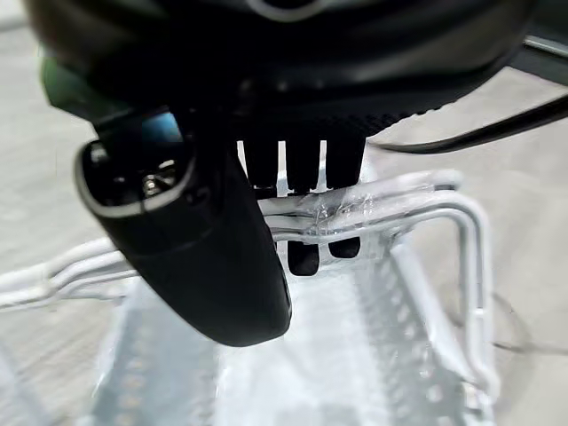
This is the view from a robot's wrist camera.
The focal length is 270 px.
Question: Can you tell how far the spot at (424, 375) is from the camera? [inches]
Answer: Looks like 7.8 inches.

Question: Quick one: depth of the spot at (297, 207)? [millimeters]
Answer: Looks like 102 millimeters.

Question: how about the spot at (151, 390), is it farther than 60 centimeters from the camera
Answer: No

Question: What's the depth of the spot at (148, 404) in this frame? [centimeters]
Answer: 24.1 centimeters or so.

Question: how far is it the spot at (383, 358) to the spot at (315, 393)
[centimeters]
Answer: About 10.3 centimeters apart.

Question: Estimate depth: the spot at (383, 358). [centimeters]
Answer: Estimated at 26.4 centimeters.

